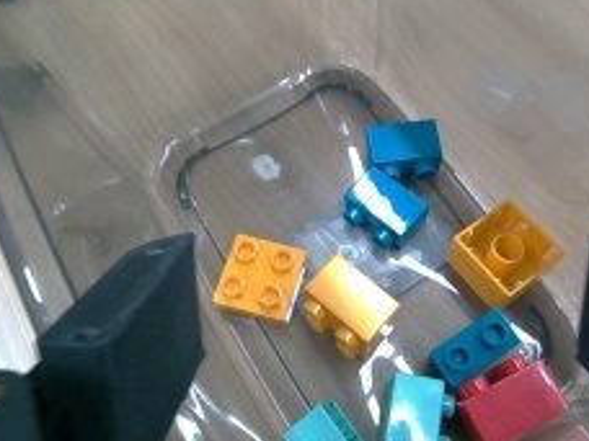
Using the red brick at pixel (512,398) as the anchor, which vertical direction in the image is the flat orange four-stud brick at pixel (259,277)? Answer up or down. -> up
Which way does the yellow-orange brick at pixel (505,248) have to go in the picture to reach the red brick at pixel (512,398)? Up or down? -> down
For reaching the flat orange four-stud brick at pixel (259,277), does the dark blue brick at pixel (476,349) go up or down in the picture? -> up
Determine if the dark blue brick at pixel (476,349) sits right or left of the flat orange four-stud brick at pixel (259,277) in the picture. -> right
Pretend the robot grabs the flat orange four-stud brick at pixel (259,277) and brings it to the yellow-orange brick at pixel (505,248). Does the gripper carry it left or right in the frame? -> right
To get the flat orange four-stud brick at pixel (259,277) over to the red brick at pixel (512,398), would it have to go right or left in the image? -> right
